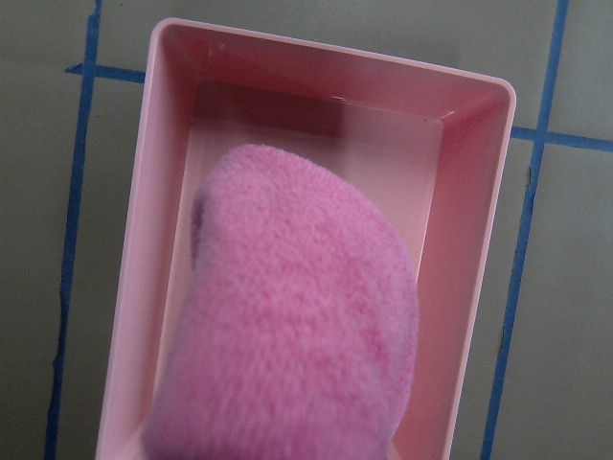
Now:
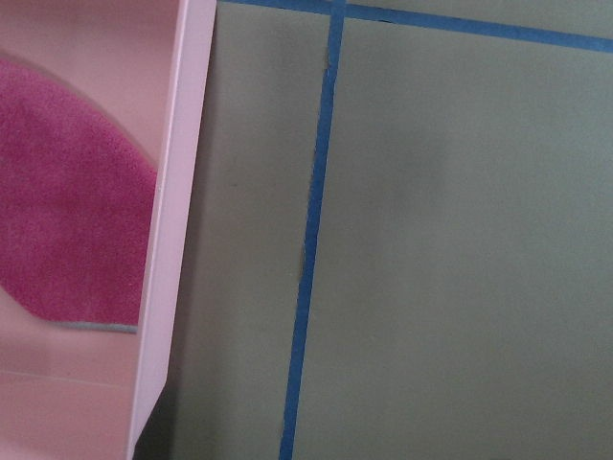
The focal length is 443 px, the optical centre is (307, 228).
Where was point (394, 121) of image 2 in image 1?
[579, 227]
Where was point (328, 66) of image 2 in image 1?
[530, 183]
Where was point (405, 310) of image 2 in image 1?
[578, 376]
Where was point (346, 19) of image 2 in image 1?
[546, 145]
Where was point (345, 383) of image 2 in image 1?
[528, 433]
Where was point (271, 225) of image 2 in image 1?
[478, 309]
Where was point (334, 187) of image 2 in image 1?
[529, 279]
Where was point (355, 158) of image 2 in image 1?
[547, 256]
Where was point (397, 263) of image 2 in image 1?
[575, 339]
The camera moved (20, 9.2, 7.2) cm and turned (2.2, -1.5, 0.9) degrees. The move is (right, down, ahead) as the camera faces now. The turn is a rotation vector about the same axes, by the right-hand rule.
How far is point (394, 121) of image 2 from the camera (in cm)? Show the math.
In image 1: (579, 227)
Lens distortion: small
With the camera's turn undone = (579, 227) rotated by (-2.2, 1.5, -0.9) degrees = (595, 240)
Disparity in x = 595 - 394 = 201 px
Pixels from centre = 595 - 307 = 288 px
Depth = (focal length · move right - pixels from centre · move ahead) / disparity = (443 · 20 - 288 · 7.2) / 201 = (8860 - 2073.6) / 201 = 6786.4 / 201 = 33.8 cm
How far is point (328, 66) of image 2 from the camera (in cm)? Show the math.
In image 1: (530, 183)
Lens distortion: small
With the camera's turn undone = (530, 183) rotated by (-2.2, 1.5, -0.9) degrees = (543, 196)
Disparity in x = 543 - 328 = 215 px
Pixels from centre = 543 - 307 = 236 px
Depth = (focal length · move right - pixels from centre · move ahead) / disparity = (443 · 20 - 236 · 7.2) / 215 = (8860 - 1699.2) / 215 = 7160.8 / 215 = 33.3 cm
